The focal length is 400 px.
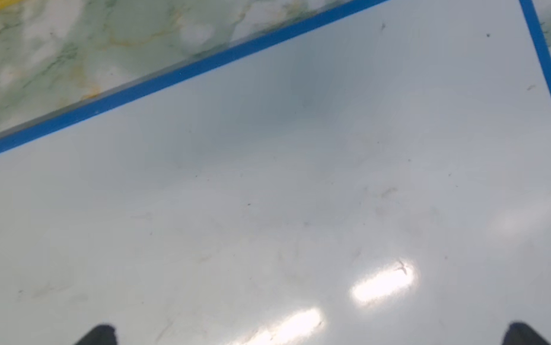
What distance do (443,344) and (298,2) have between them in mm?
170

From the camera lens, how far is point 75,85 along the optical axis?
183 mm

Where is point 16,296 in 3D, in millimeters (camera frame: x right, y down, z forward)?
(-115, 50, 192)

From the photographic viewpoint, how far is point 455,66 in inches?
7.38

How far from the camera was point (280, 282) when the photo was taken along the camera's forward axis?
19.6 centimetres

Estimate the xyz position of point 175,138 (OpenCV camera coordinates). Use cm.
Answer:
(-4.5, -1.6, 18.8)

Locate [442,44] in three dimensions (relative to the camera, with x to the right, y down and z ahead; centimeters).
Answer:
(8.2, -5.9, 18.6)

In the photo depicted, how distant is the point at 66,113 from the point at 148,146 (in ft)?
0.13

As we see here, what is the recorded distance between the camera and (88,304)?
0.636 ft

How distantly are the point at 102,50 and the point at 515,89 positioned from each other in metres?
0.20

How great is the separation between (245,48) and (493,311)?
170mm

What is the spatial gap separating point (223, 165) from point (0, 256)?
0.11m

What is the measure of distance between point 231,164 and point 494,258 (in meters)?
0.14

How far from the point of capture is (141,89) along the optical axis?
0.18m

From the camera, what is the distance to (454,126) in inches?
7.50

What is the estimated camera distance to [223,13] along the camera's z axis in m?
0.18

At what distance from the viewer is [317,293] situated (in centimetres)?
19.7

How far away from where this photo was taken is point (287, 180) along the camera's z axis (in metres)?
0.19
